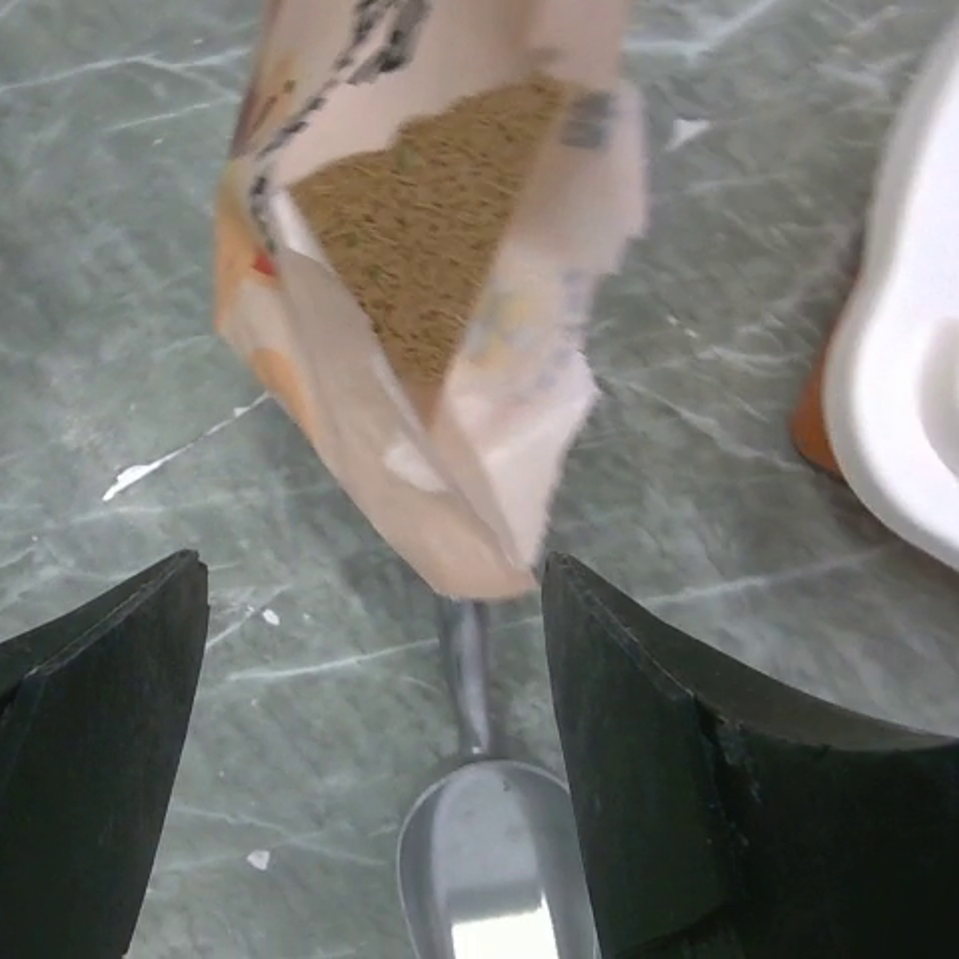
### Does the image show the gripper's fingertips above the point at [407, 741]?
Yes.

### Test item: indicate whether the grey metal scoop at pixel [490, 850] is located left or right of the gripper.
Right.

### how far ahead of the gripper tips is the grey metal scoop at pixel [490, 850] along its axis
14 mm.

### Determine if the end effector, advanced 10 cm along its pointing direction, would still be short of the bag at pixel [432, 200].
No.

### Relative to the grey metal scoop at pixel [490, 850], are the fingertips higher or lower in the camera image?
Higher.

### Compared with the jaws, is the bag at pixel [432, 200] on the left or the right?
Right.

